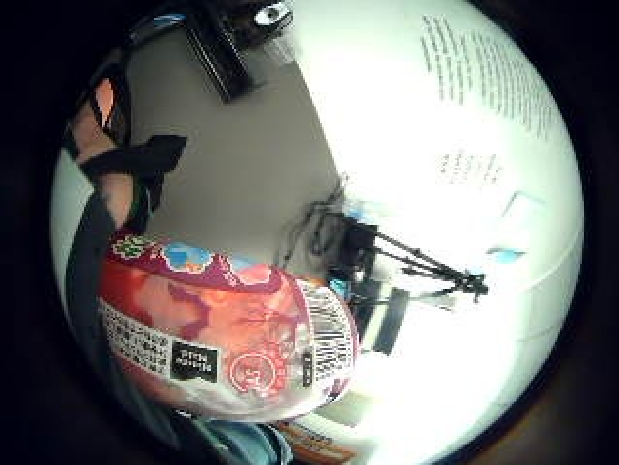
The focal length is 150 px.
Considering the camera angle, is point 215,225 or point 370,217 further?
point 370,217

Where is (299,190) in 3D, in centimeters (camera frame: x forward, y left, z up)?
(36.6, 2.5, 10.7)

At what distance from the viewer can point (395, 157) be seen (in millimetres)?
370

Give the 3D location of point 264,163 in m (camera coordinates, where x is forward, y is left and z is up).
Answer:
(0.263, 0.089, 0.134)

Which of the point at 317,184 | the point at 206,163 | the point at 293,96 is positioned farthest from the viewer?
the point at 317,184

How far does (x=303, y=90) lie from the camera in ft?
0.938

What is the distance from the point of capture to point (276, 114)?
24.9 cm

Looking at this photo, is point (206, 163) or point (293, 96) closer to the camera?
point (206, 163)

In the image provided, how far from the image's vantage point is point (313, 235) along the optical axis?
46.4 cm

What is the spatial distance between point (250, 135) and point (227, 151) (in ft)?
0.187

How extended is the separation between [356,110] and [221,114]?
330 mm

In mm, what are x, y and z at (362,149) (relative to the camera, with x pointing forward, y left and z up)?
(402, -164, 259)

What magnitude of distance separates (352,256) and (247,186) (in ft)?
1.785

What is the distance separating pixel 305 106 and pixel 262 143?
0.626 ft

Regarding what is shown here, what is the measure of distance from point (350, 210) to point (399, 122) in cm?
37.0

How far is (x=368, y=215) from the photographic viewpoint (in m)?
0.557

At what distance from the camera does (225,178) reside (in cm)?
20.8

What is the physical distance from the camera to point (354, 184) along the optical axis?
21.29 inches

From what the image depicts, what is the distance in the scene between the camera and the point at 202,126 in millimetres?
149

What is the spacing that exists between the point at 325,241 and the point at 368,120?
0.416 metres

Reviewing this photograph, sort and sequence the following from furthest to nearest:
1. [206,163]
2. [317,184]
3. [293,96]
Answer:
[317,184]
[293,96]
[206,163]

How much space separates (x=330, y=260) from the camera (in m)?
0.609
